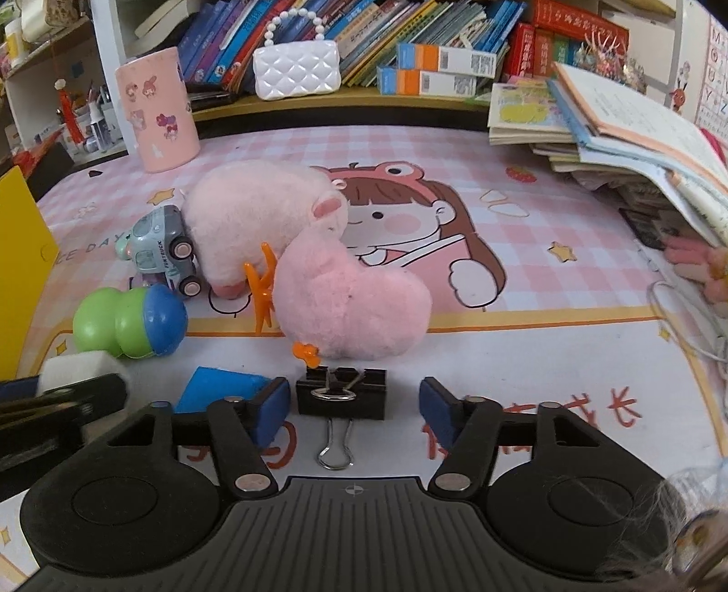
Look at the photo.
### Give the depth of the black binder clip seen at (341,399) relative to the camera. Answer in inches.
6.0 inches

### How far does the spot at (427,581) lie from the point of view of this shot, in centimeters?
3.4 centimeters

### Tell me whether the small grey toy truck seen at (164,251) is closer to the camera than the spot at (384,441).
no

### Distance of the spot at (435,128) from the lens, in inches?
17.3 inches

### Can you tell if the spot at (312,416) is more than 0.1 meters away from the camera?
yes

